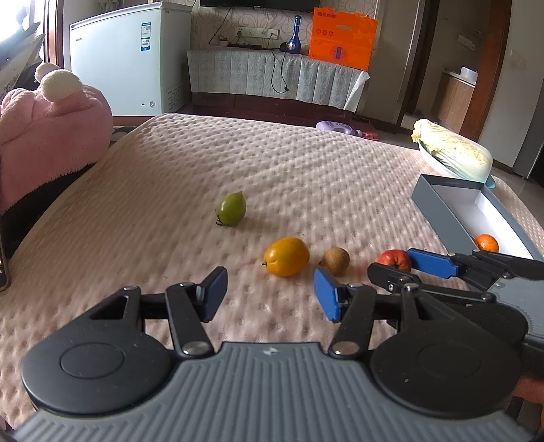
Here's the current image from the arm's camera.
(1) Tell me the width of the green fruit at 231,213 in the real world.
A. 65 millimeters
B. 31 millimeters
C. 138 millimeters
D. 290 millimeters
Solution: B.
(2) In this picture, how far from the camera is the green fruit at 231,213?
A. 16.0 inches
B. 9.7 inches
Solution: B.
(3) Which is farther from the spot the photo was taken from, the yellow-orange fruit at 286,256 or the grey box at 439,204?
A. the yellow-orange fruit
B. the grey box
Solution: B.
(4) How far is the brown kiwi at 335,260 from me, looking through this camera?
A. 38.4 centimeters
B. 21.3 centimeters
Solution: B.
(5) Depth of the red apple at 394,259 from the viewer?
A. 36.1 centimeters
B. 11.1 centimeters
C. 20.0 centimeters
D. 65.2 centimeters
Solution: C.
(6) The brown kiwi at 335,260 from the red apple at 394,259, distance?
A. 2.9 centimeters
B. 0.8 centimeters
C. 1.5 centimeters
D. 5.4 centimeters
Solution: D.
